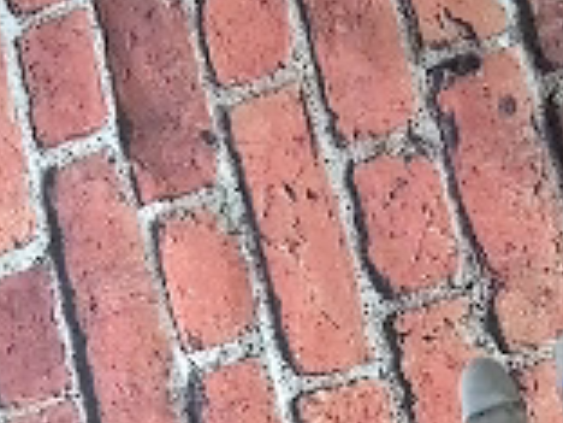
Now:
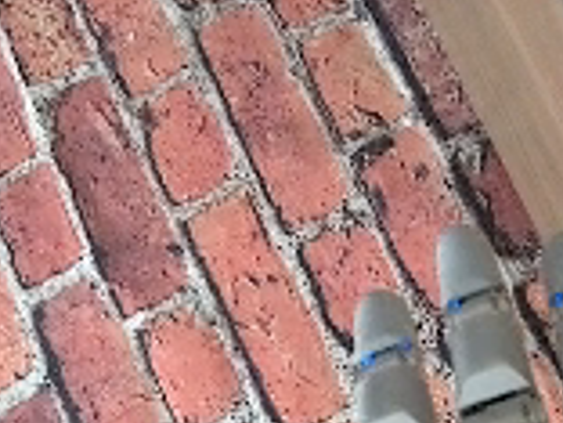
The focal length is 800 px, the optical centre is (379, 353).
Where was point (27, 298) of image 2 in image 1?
[39, 158]
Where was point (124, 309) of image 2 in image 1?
[141, 194]
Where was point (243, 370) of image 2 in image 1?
[261, 293]
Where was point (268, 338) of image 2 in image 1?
[296, 262]
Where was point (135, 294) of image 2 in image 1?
[157, 180]
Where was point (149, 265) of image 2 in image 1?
[177, 150]
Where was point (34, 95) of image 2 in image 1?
out of view
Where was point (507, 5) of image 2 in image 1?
out of view
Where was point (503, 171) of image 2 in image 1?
out of view
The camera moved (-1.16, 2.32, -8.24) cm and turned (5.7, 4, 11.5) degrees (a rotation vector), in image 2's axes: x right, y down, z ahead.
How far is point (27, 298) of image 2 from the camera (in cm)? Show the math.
In image 1: (39, 158)
Lens distortion: small, but non-square pixels can throw off triangulation
Depth ≈ 61.6 cm
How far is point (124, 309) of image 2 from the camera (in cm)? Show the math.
In image 1: (141, 194)
Lens distortion: small, but non-square pixels can throw off triangulation
Depth ≈ 60.7 cm
